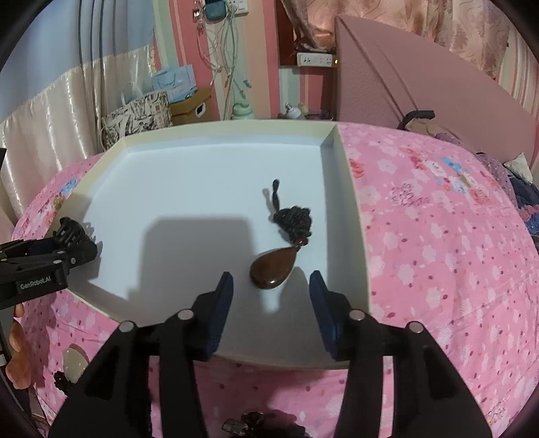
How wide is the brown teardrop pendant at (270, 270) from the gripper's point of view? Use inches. 0.9 inches
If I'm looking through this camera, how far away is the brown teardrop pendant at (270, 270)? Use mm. 134 millimetres
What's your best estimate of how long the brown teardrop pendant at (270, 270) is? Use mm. 32 millimetres
